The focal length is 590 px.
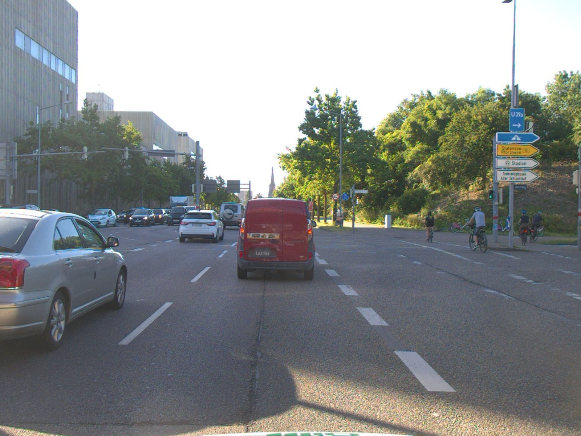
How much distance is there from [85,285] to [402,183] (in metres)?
65.0

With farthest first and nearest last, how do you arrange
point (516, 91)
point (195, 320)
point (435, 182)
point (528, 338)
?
point (516, 91) → point (435, 182) → point (195, 320) → point (528, 338)

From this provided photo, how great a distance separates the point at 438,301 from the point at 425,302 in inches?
20.3

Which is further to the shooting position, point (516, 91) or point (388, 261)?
point (516, 91)

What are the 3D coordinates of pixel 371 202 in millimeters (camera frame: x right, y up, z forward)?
(10082, 1778, 73351)

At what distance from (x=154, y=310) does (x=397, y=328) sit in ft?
11.8

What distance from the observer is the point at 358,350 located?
6.52 meters

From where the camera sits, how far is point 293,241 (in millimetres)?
12468

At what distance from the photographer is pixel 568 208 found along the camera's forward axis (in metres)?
47.4

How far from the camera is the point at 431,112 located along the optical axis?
67131mm

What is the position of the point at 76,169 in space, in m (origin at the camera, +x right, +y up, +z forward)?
(-22.00, 4.73, 60.06)

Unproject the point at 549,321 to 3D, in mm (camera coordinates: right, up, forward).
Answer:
(3725, -1416, 8480)

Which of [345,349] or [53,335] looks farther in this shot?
[345,349]

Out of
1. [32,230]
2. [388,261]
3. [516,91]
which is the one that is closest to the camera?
[32,230]

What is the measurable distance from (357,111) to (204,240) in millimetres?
30770

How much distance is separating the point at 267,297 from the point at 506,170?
16646 mm

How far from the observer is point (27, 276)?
18.0 feet

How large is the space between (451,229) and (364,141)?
493 inches

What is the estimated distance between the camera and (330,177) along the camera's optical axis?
56.0 metres

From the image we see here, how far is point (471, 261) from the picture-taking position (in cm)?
1804

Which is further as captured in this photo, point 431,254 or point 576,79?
point 576,79

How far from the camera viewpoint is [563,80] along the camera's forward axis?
7320cm

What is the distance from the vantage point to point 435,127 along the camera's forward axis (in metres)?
65.7
